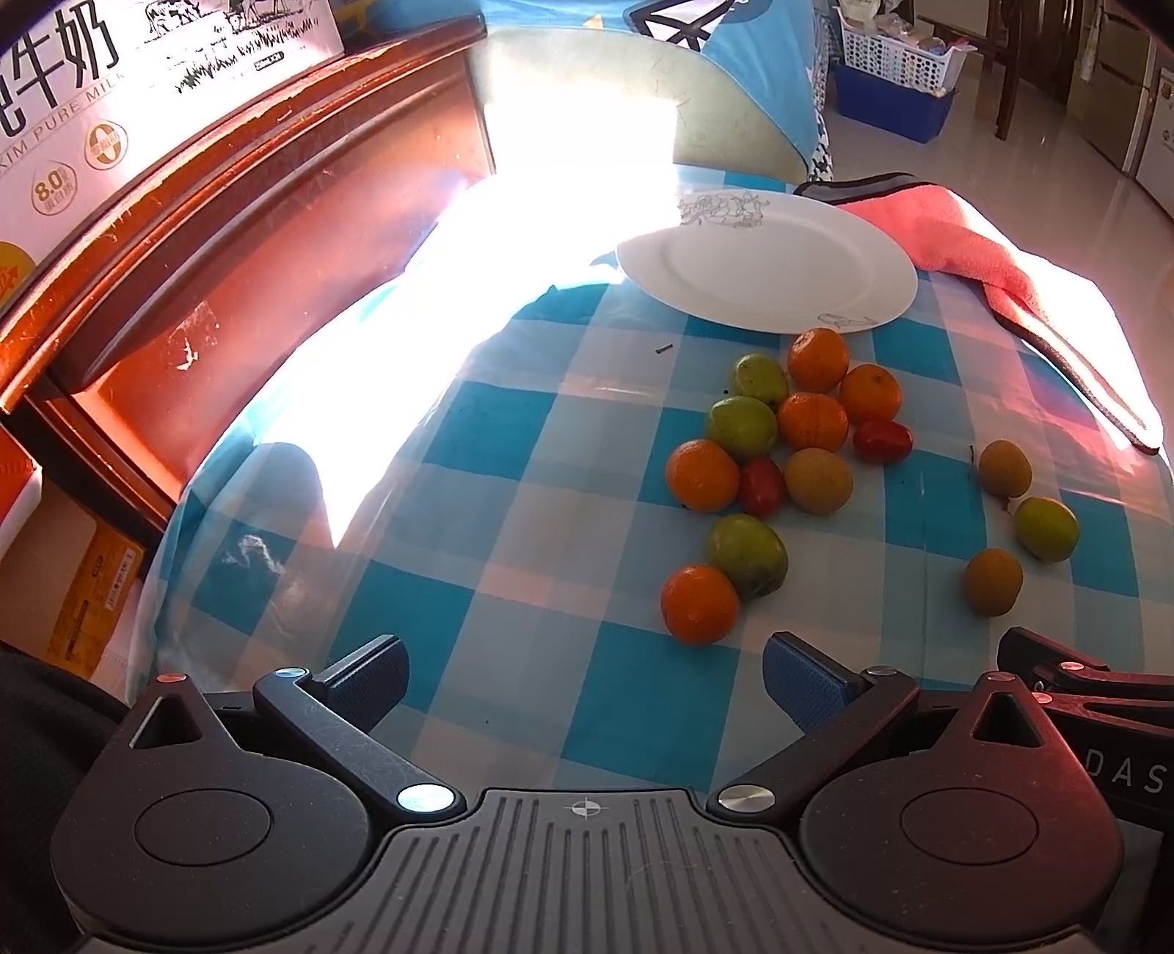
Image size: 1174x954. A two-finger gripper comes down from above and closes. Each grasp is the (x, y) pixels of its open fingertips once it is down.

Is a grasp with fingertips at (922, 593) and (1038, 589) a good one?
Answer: Yes

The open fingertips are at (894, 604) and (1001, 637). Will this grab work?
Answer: No

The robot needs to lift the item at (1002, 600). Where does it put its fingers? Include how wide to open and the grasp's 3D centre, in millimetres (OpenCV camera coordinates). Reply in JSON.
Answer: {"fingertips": [[950, 546], [1016, 635]], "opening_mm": 51, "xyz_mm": [171, 36, 190]}

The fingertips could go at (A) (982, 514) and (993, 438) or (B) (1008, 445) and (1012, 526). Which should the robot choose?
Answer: A

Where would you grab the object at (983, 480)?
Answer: [[938, 471], [1051, 486]]

